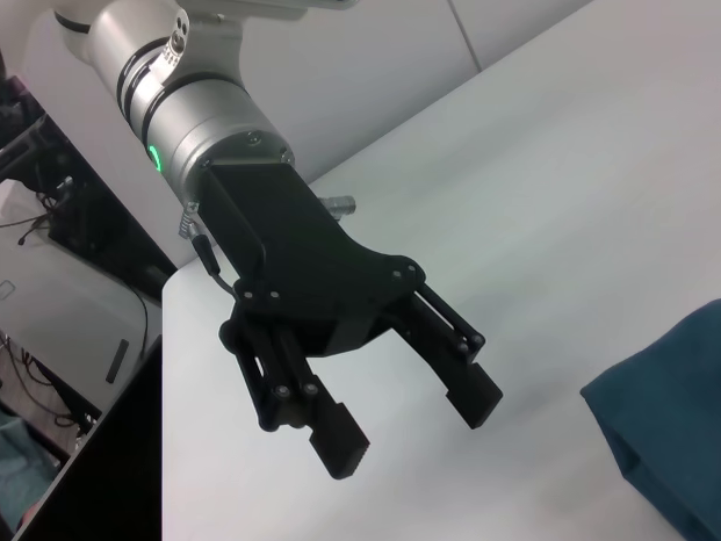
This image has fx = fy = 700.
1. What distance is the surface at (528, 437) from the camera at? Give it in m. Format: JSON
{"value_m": 0.34}
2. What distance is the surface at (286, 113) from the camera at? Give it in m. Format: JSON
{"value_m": 0.68}
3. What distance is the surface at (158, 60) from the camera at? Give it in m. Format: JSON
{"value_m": 0.32}
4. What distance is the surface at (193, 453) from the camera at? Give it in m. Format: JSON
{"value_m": 0.47}
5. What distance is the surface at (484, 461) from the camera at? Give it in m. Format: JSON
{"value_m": 0.34}
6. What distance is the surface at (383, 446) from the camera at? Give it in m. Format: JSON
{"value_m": 0.39}
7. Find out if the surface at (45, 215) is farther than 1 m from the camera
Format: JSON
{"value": true}
